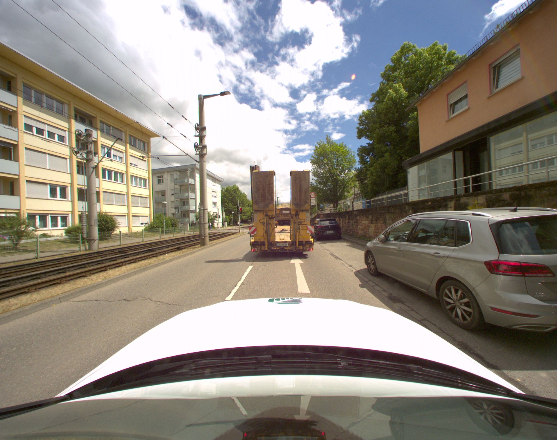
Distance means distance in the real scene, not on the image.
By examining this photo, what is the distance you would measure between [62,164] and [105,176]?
170 inches

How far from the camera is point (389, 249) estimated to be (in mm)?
4419

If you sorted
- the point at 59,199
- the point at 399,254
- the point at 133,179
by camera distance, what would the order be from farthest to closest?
the point at 133,179 → the point at 59,199 → the point at 399,254

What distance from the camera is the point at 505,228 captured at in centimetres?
250

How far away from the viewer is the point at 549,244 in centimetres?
231

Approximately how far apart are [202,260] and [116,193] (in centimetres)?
2436

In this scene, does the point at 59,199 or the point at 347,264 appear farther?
the point at 59,199

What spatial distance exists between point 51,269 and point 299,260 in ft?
28.7

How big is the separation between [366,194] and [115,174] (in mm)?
29951

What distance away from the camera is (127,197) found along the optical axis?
2629 cm

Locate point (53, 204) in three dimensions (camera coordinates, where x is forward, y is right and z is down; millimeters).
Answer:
(18630, -20427, -1232)

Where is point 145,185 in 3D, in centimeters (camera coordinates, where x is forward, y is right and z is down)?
(2977, -1957, -465)

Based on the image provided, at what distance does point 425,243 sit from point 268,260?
5.45 metres

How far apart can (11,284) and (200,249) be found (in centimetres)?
606

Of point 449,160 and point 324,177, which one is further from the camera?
point 324,177

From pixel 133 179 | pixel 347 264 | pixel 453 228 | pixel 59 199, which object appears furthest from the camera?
pixel 133 179

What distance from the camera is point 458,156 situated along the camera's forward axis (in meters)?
9.79

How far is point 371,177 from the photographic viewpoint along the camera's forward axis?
15.4 m

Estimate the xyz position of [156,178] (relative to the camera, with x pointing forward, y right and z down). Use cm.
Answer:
(4837, -2913, -923)

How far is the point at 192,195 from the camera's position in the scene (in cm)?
4455

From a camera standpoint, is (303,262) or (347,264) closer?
(347,264)

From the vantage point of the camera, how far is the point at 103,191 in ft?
76.5

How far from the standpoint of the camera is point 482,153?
9.20m
